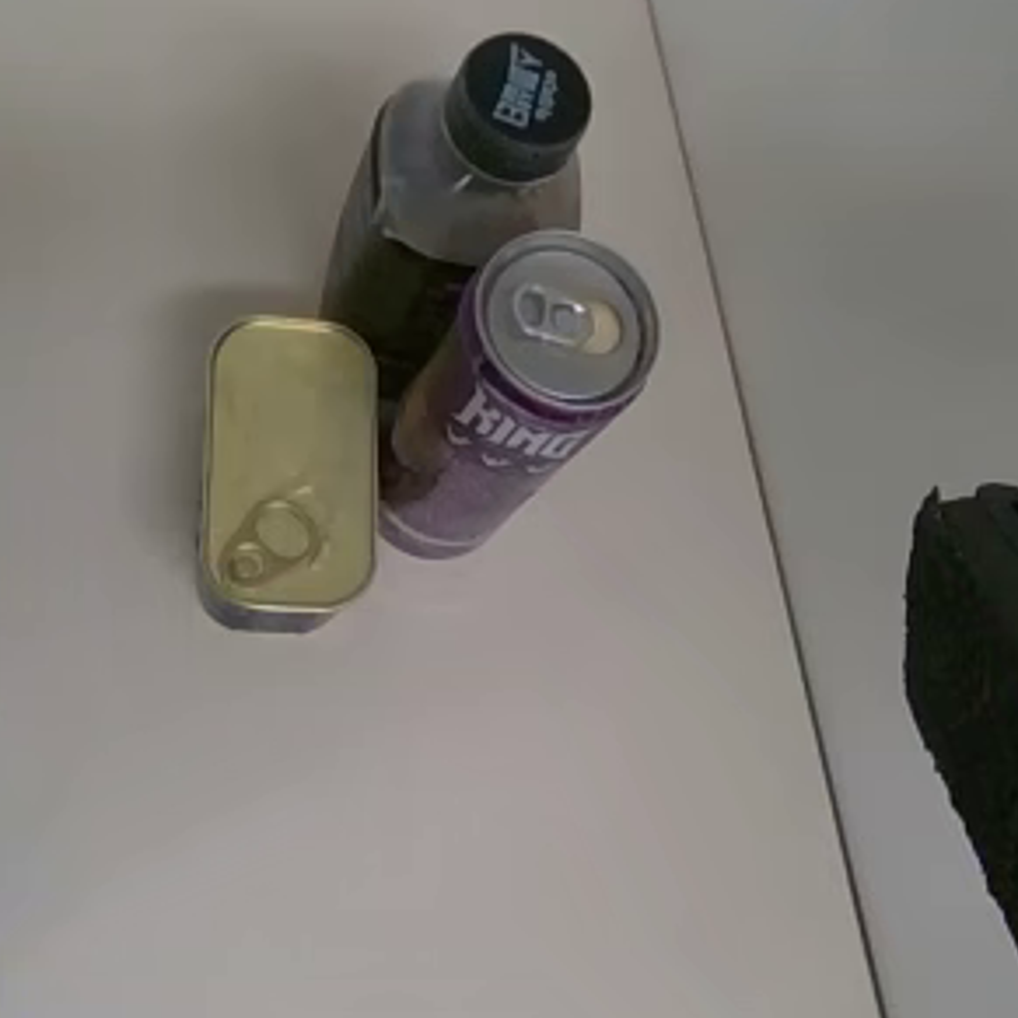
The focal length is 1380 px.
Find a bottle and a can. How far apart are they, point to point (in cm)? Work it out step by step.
Bottle: at (474, 155), depth: about 39.1 cm
Can: at (543, 358), depth: about 37.5 cm
Difference across the image: about 6.2 cm
Depth difference = 39.1 - 37.5 = 1.6 cm
Straight-line distance = sqrt(difference across the image^2 + depth difference^2) = sqrt(6.2^2 + 1.6^2) = 6.4 cm
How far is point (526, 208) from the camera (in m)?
0.41
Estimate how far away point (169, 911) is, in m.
0.43
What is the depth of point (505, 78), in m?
0.39
